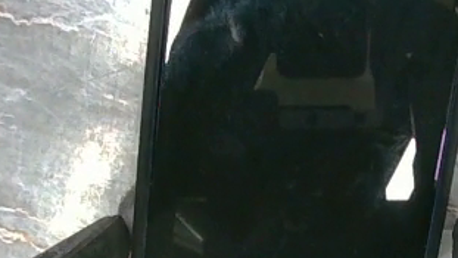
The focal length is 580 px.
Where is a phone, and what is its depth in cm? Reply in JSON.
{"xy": [309, 62], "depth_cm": 13.4}
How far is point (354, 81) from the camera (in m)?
0.135
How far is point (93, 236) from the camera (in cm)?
12.9
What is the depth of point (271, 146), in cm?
13.8
